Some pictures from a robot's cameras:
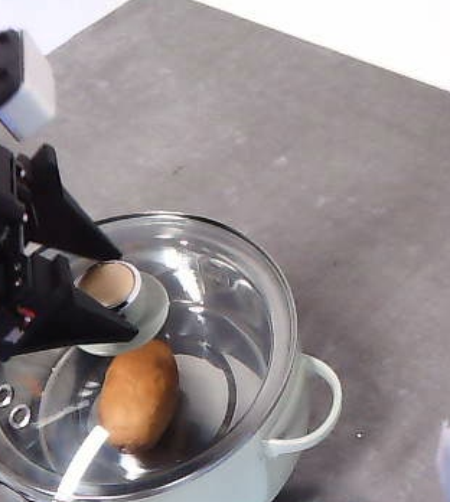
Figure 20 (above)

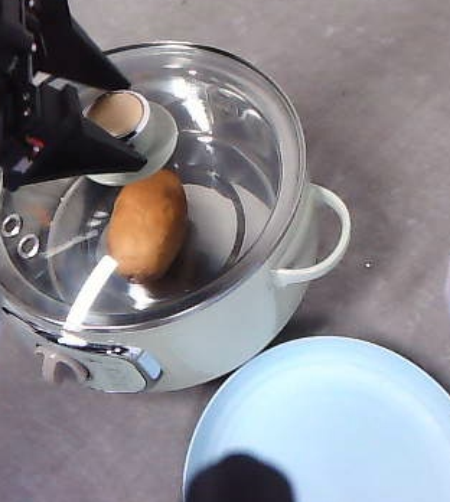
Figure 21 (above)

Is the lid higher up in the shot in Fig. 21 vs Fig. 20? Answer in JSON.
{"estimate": "yes"}
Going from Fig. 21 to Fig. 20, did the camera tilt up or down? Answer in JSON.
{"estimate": "up"}
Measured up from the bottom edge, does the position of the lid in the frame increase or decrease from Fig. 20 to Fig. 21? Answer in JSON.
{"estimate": "increase"}
